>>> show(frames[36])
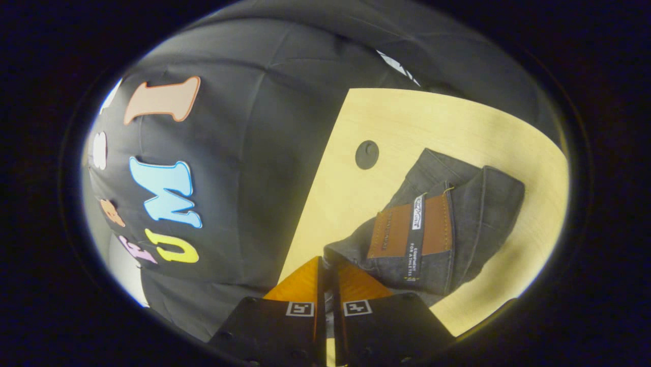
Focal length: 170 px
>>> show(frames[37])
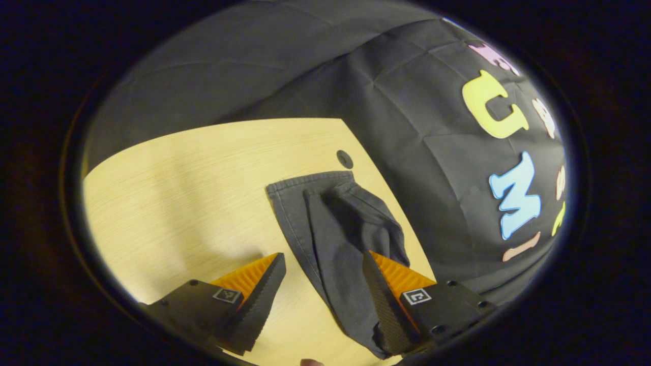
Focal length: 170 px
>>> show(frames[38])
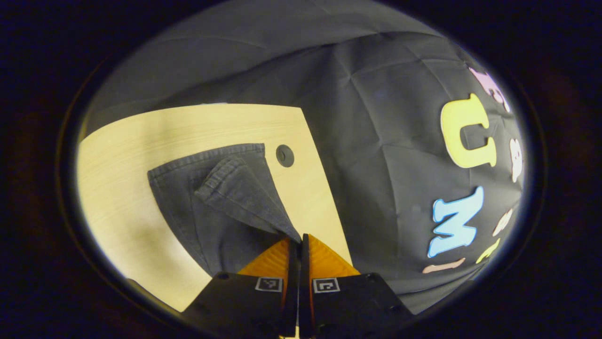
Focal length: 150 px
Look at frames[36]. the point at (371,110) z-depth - 30.8 cm.
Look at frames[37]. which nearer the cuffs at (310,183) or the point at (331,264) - The point at (331,264).
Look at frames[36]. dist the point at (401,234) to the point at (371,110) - 29.2 cm.
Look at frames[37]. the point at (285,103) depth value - 109.0 cm.
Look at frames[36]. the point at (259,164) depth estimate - 51.2 cm.
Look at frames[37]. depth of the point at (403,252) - 26.1 cm.
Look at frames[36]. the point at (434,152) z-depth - 18.8 cm.
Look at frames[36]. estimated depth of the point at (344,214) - 34.7 cm.
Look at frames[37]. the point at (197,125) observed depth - 71.7 cm.
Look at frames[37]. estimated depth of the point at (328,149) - 43.7 cm.
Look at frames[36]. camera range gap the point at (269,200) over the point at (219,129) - 20.7 cm.
